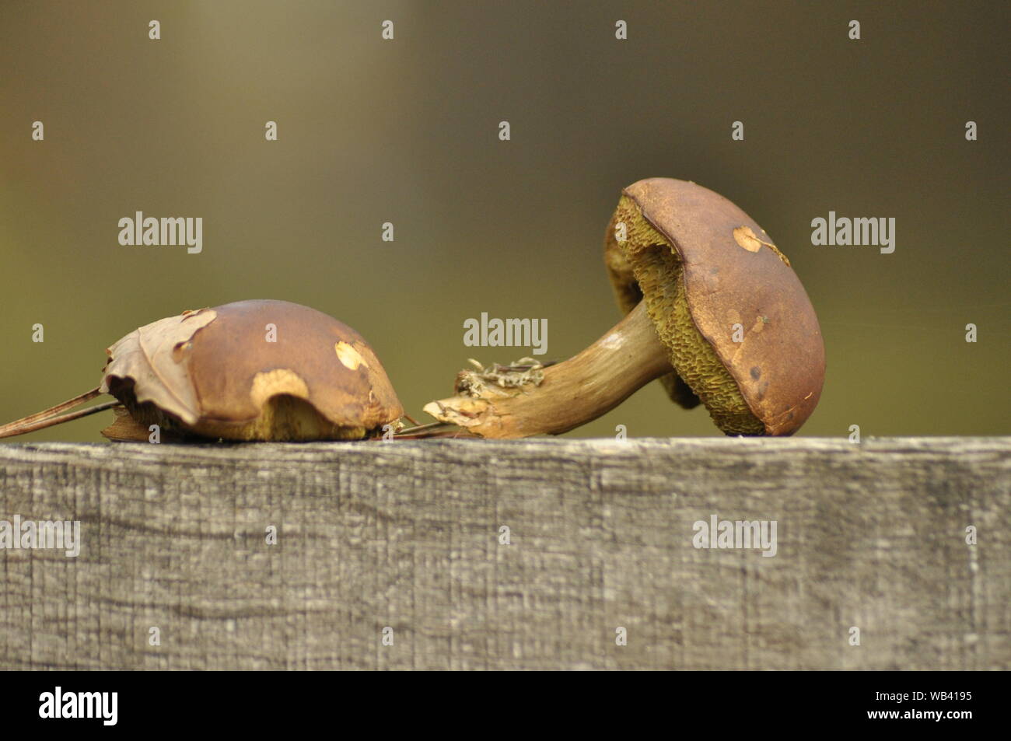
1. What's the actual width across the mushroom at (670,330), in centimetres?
Something like 6.8 centimetres.
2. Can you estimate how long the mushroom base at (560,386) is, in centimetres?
That's around 6.8 centimetres.
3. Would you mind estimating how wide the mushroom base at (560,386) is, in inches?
That'd be about 0.7 inches.
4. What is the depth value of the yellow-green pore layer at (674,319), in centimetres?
The depth is 33.6 centimetres.
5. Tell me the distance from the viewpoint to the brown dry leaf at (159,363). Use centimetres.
Close to 31.1 centimetres.
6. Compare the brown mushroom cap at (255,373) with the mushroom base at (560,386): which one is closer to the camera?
The nearer one is the brown mushroom cap.
